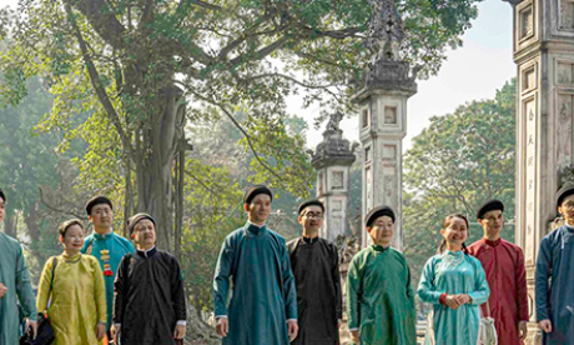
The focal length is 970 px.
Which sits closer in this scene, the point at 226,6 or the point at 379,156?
the point at 379,156

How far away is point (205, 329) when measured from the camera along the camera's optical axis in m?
22.8

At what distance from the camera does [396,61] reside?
1417 cm

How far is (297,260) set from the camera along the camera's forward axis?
24.4 ft

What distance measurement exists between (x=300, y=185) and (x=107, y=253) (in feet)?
49.2

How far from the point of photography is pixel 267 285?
662 cm

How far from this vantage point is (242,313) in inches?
260

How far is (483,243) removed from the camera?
7456 mm

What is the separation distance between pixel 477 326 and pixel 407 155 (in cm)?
3408

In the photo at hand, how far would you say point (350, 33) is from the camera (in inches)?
771

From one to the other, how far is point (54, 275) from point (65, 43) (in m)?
14.0

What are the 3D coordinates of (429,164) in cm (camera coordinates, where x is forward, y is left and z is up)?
(3923, -567, 33)

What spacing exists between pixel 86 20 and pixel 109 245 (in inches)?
541

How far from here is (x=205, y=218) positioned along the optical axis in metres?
25.6

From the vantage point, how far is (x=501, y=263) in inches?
290

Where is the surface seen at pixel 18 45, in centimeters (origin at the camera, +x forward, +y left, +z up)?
(2062, 587, 276)

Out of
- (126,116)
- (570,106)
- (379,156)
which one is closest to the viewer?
(570,106)

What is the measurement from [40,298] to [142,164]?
43.0ft

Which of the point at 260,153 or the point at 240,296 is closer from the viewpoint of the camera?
the point at 240,296

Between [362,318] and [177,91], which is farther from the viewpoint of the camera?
[177,91]

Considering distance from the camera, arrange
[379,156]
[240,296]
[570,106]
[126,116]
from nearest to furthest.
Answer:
[240,296] < [570,106] < [379,156] < [126,116]

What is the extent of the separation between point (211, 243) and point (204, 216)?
2.36ft

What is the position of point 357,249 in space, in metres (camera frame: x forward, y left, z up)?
(15.85, -1.13, -1.24)
